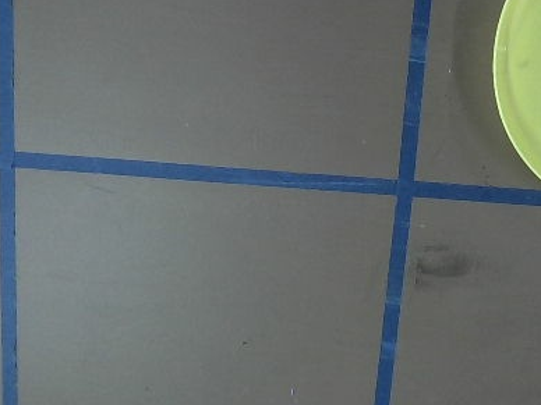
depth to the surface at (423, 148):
38.0 cm
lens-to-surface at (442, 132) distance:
37.7 cm
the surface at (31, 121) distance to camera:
40.0 cm
